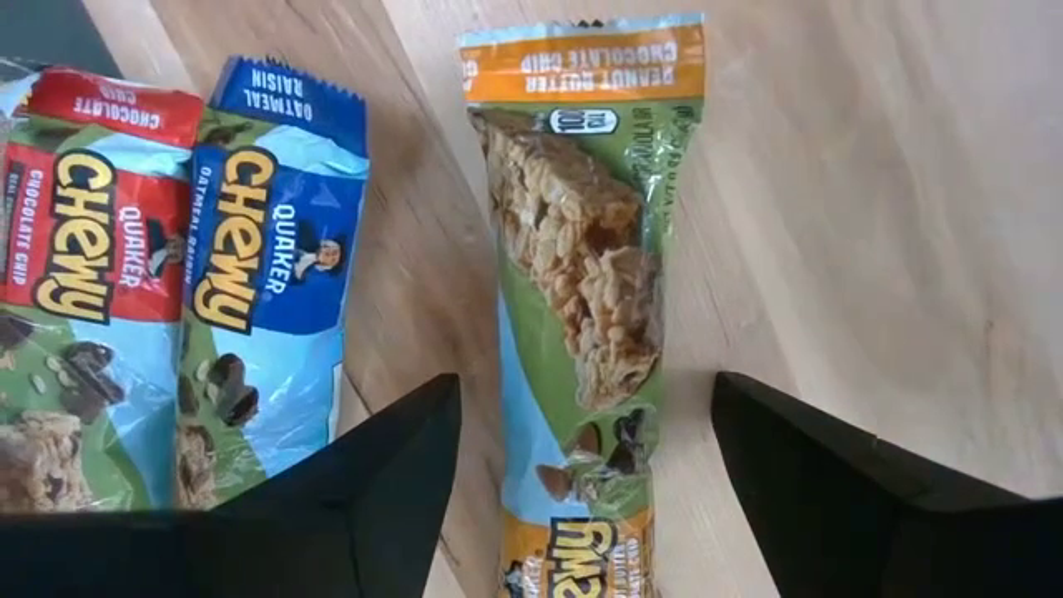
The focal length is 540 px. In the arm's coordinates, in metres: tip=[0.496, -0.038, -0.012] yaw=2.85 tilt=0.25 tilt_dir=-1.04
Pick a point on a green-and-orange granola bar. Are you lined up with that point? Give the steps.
Green-and-orange granola bar: pixel (582, 299)
Going straight down, the gripper lands at: (590, 393)
Error right in the picture: about 0.001 m
Error up in the picture: about 0.024 m
Picture right, in the arm's axes = (cos(yaw), sin(yaw)) = (cos(2.85), sin(2.85)) = (-0.958, 0.287)
Picture up, in the arm's axes = (-sin(yaw), cos(yaw)) = (-0.287, -0.958)
Move = error right * picture right + error up * picture up = 0.001 * (-0.958, 0.287) + 0.024 * (-0.287, -0.958) = (-0.008, -0.023) m
Target = tip + move = (0.496, -0.038) + (-0.008, -0.023) = (0.488, -0.061) m
Length of the move = sqrt((-0.008)^2 + (-0.023)^2) = 0.024 m
Lined up (within 0.02 m)? 0.024 >= 0.02, so no
